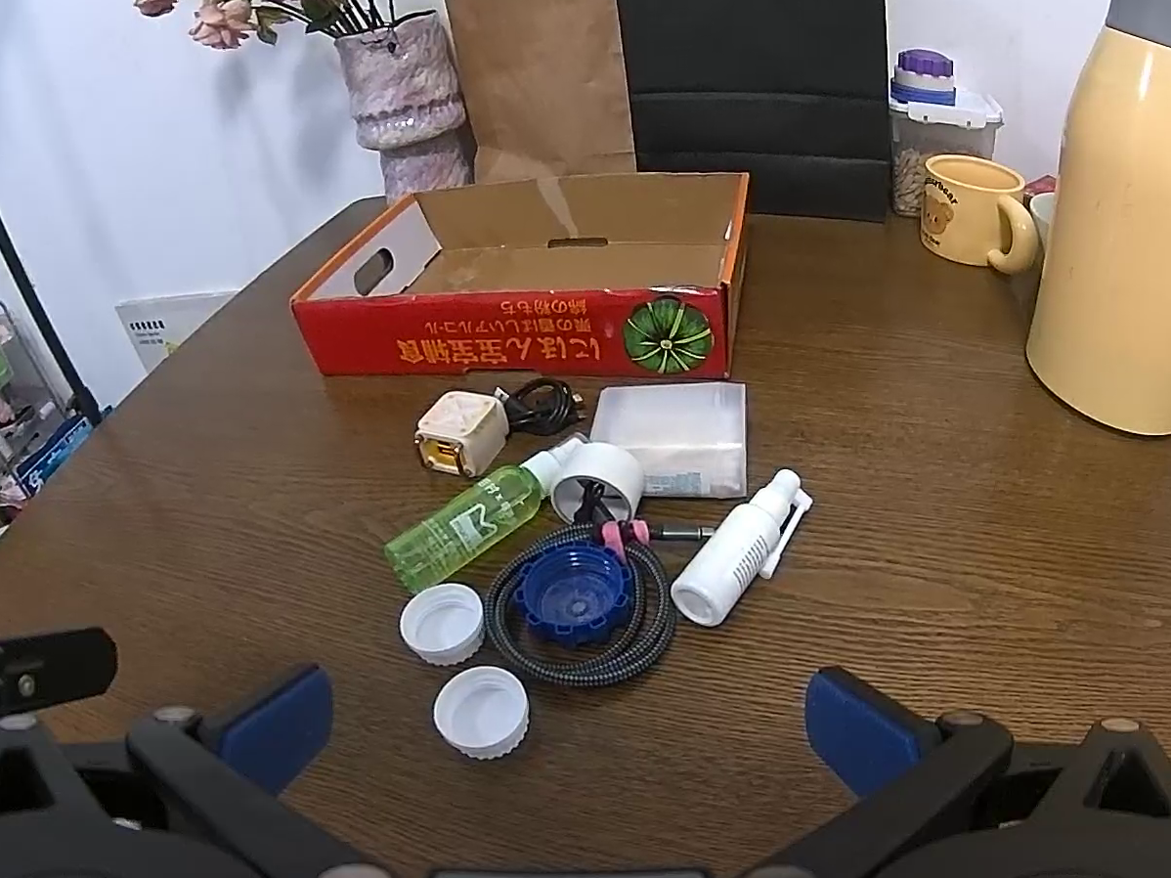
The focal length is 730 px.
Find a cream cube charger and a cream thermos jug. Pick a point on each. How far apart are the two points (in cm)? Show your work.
Cream cube charger: pixel (458, 430), depth ≈ 42.3 cm
Cream thermos jug: pixel (1148, 186), depth ≈ 28.0 cm
Offset in the image plane ≈ 40.9 cm
Depth offset = 42.3 − 28.0 = 14.3 cm
Total distance = √(offset in the image plane² + depth offset²) = √(40.9² + 14.3²) = 43.3 cm
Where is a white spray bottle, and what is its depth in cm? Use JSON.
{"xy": [732, 552], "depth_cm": 33.3}
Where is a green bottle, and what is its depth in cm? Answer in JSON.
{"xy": [468, 528], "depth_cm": 37.1}
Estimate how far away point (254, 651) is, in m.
0.37
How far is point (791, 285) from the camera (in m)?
0.56
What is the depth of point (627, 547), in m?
0.36
